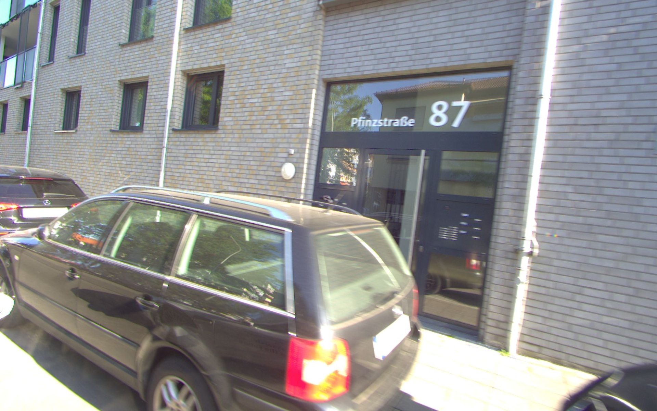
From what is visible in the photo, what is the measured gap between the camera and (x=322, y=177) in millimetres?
6281

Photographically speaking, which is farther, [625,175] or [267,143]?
[267,143]

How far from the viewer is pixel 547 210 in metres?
3.84

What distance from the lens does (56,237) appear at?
2.85 meters

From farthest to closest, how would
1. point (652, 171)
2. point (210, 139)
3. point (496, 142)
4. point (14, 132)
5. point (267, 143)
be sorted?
1. point (14, 132)
2. point (210, 139)
3. point (267, 143)
4. point (496, 142)
5. point (652, 171)

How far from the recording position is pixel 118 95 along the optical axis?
345 inches

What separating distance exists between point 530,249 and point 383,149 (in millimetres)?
2357

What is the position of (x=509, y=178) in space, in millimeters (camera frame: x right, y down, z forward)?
(2147, -417, 4044)

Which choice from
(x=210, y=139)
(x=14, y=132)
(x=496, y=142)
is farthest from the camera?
(x=14, y=132)

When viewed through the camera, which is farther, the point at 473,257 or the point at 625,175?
the point at 473,257

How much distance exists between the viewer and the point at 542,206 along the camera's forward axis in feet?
12.6

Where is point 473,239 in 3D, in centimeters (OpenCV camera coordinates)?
(188, 31, 443)

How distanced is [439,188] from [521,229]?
1.15 metres

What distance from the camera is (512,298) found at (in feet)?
13.1

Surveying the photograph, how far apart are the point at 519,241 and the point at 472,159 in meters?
2.37

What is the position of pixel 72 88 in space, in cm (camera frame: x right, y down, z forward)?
(-776, -365, 1018)

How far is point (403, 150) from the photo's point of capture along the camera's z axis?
16.1 ft

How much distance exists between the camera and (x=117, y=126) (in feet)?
28.9

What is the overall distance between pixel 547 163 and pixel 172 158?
22.7 ft

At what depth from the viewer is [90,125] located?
9.31m

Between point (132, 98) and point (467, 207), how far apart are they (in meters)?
8.95

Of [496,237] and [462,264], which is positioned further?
[462,264]

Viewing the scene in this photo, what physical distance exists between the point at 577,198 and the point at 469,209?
1.15 m
